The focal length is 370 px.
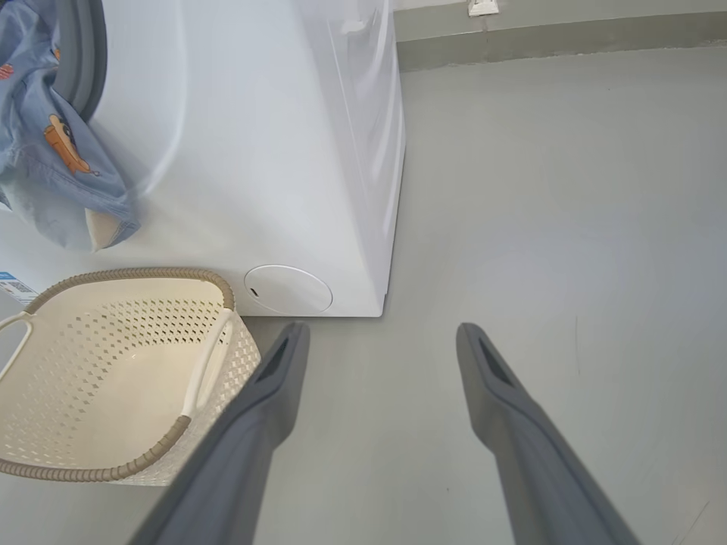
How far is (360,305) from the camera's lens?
1.508 ft

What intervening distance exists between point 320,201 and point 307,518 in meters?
0.311

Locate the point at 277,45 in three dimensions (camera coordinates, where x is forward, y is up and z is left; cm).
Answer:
(22.9, 14.1, 5.3)

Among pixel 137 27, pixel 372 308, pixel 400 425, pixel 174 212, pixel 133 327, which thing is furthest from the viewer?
pixel 133 327

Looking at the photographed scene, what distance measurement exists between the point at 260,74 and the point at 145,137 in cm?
13.8

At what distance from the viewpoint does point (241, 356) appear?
0.394m

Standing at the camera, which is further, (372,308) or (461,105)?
(461,105)

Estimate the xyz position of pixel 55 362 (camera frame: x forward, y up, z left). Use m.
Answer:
(0.468, -0.115, 0.389)

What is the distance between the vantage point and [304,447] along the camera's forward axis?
1.351 feet

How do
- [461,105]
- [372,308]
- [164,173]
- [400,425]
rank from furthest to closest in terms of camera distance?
[461,105] > [372,308] > [400,425] > [164,173]

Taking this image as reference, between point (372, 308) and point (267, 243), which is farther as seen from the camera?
point (372, 308)

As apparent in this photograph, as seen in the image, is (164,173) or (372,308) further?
(372,308)

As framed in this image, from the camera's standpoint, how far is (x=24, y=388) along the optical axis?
1.415 ft

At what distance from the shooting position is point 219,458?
0.061 m

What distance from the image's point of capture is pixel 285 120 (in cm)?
27.0

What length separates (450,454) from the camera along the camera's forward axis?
1.241 ft

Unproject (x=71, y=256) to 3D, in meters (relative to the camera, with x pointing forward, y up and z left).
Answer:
(0.449, 0.020, 0.353)

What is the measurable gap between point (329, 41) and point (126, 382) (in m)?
0.511

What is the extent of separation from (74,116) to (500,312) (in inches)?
18.82

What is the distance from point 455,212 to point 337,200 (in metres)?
0.316

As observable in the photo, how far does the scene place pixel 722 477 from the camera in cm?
31.9

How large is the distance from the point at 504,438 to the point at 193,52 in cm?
27.9

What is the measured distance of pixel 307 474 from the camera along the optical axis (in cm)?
39.5
